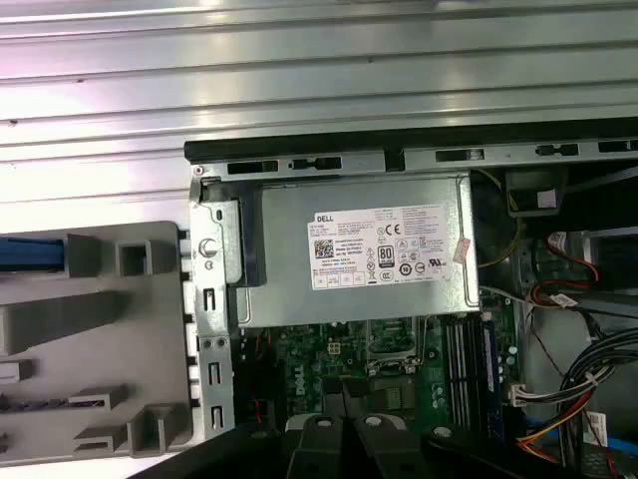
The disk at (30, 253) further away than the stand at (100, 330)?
no
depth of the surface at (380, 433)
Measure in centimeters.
10.6 centimeters
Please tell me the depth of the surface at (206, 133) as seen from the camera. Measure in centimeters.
38.2 centimeters
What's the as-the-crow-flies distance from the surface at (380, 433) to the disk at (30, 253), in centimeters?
30.0 centimeters
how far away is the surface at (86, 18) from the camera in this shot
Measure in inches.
15.1 inches
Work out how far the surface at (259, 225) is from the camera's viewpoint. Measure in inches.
8.5 inches
